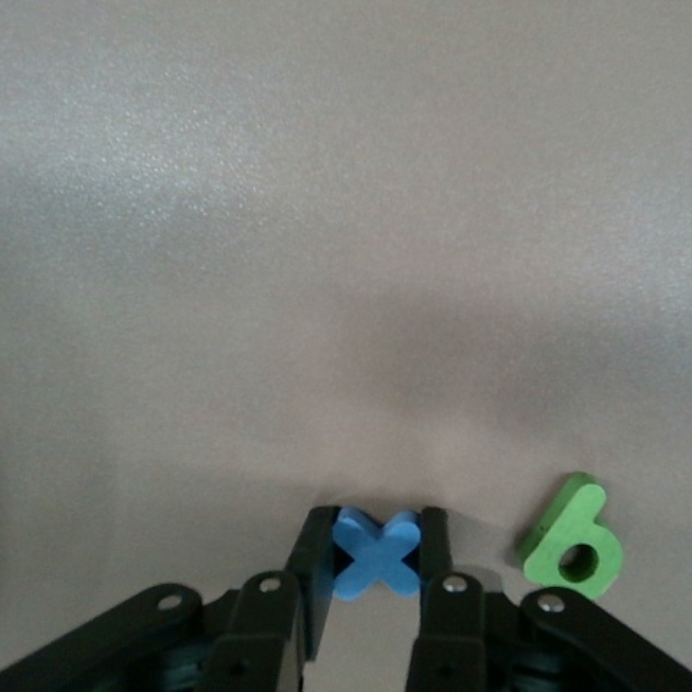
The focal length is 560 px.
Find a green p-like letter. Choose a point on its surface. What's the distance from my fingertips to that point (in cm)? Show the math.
Where the fingertips would meet: at (376, 563), depth ~ 16.4 cm
Green p-like letter: at (571, 551), depth ~ 15.8 cm
Forward = object depth - fingertip depth = 15.8 - 16.4 = -0.6 cm
Right of the fingertips ~ 5.6 cm
Down from the fingertips ~ -0.6 cm
Straight-line distance = sqrt(forward**2 + right**2 + down**2) = sqrt((-0.6)**2 + 5.6**2 + (-0.6)**2) = 5.7 cm
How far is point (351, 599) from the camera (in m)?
0.152
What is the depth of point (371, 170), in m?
0.142
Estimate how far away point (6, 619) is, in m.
0.161
